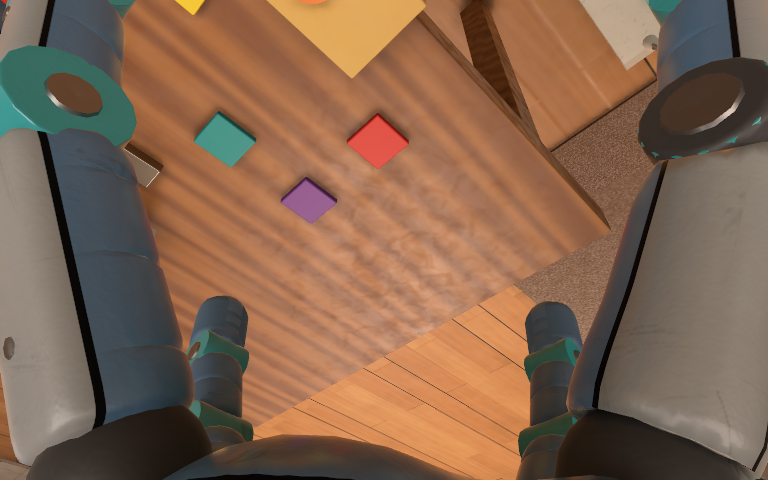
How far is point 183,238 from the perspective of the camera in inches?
26.33

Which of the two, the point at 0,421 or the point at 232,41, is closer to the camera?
the point at 232,41

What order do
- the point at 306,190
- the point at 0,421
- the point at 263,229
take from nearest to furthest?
1. the point at 306,190
2. the point at 263,229
3. the point at 0,421

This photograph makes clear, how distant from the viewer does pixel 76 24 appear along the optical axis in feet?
0.21

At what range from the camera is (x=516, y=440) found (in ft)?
9.02

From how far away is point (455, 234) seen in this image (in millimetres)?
656

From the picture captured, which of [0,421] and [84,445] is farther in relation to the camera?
[0,421]

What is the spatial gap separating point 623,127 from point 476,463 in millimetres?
2252

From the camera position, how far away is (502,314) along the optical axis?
6.587 ft

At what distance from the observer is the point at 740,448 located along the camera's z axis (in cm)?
4.2

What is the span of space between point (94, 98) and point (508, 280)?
2.268 feet

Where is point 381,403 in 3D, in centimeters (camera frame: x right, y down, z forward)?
(-1.2, 81.3, 250.2)

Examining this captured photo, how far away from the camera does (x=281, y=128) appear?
0.55 meters

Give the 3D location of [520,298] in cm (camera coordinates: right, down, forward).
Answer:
(52.6, 22.5, 193.9)

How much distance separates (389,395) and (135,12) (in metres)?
2.22

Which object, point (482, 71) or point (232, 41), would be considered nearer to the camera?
point (232, 41)

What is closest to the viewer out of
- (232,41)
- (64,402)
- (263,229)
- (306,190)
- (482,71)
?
(64,402)

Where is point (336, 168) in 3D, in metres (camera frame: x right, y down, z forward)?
(-0.055, -0.083, 0.588)

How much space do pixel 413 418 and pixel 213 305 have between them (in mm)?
2617

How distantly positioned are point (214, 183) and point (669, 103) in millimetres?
596

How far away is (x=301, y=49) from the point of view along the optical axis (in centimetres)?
49.2

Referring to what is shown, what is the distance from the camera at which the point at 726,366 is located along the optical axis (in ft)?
0.14
